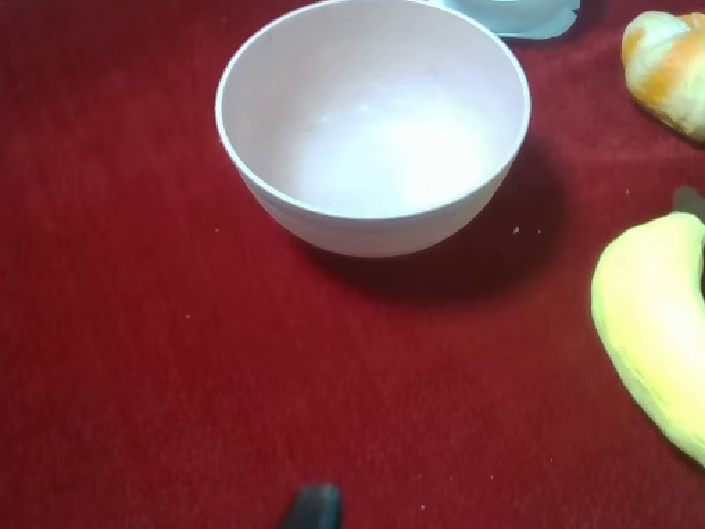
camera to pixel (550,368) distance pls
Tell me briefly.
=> Estimated at 15.1 inches.
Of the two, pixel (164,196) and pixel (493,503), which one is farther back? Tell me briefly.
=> Pixel (164,196), by depth.
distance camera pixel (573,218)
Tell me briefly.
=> Somewhere near 17.0 inches.
